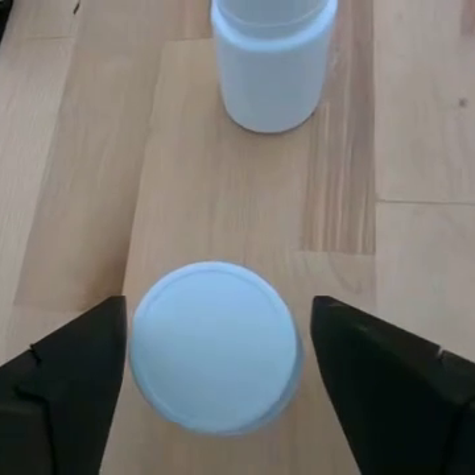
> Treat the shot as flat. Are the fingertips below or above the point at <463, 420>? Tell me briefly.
The fingertips appear above the point at <463, 420> in the shot.
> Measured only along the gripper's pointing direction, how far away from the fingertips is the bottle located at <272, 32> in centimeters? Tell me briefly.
4.3 cm along the approach axis.
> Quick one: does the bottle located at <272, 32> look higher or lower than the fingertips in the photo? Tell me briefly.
The bottle located at <272, 32> is higher in the photo.
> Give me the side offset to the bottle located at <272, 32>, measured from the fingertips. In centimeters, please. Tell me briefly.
From here, 1.8 cm to the right.
